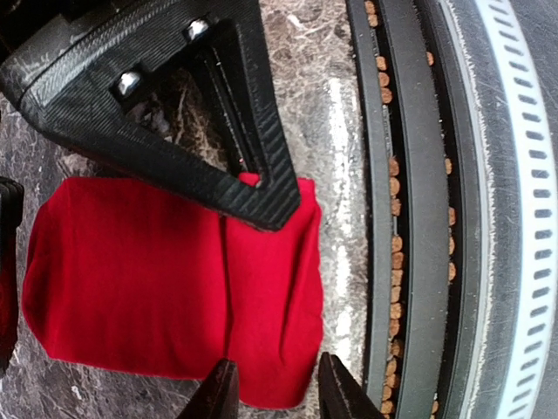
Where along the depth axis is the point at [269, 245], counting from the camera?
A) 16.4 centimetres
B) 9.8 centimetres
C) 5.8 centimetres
B) 9.8 centimetres
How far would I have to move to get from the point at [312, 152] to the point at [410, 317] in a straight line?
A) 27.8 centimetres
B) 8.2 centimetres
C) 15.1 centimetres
B) 8.2 centimetres
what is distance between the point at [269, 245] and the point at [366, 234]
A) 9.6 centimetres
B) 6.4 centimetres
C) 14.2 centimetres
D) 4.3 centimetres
D) 4.3 centimetres
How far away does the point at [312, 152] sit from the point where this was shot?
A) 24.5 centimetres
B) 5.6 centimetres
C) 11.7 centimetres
C) 11.7 centimetres
